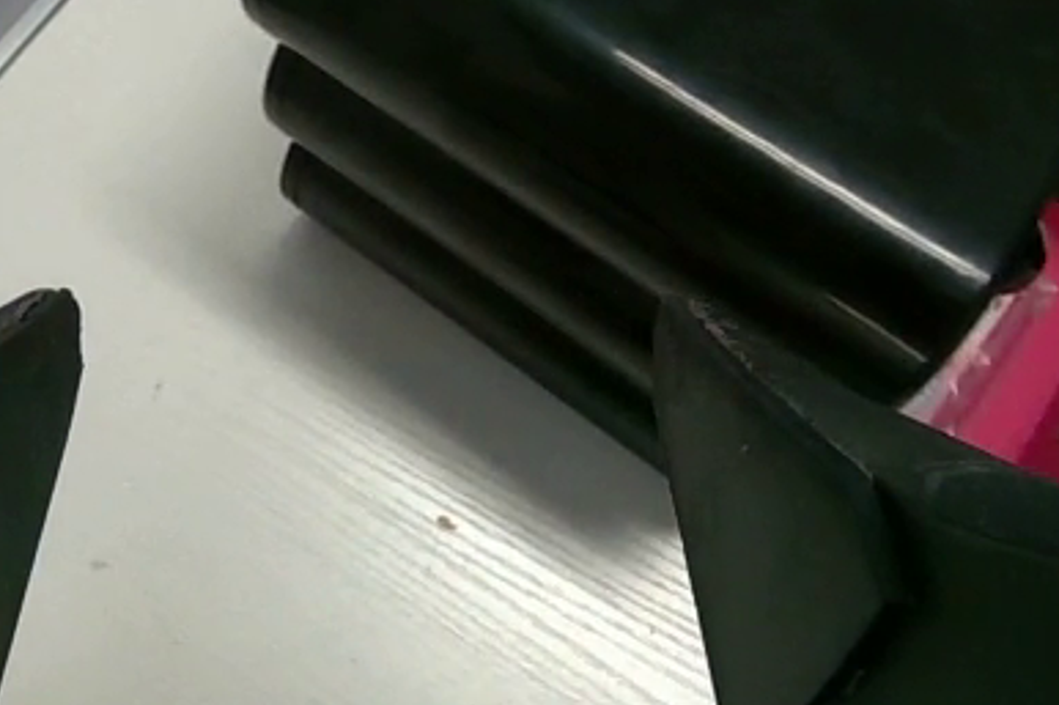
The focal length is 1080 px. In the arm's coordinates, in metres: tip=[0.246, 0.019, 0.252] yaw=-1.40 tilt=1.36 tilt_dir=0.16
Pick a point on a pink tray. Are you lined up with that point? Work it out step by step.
Pink tray: pixel (1038, 399)
Spot straight below the gripper: (349, 571)
Error right in the image ≈ 0.246 m
Error up in the image ≈ 0.058 m
Image right, in the arm's axes = (cos(yaw), sin(yaw)) = (cos(-1.40), sin(-1.40)) = (0.170, -0.985)
Image up, in the arm's axes = (-sin(yaw), cos(yaw)) = (0.985, 0.170)
Move = error right · image right + error up · image up = 0.246 · (0.170, -0.985) + 0.058 · (0.985, 0.170) = (0.099, -0.232) m
New position = tip + move = (0.246, 0.019) + (0.099, -0.232) = (0.345, -0.213) m
Length of the move = √(0.099² + (-0.232)²) = 0.252 m
Lined up (within 0.02 m)? 0.252 ≥ 0.02, so no
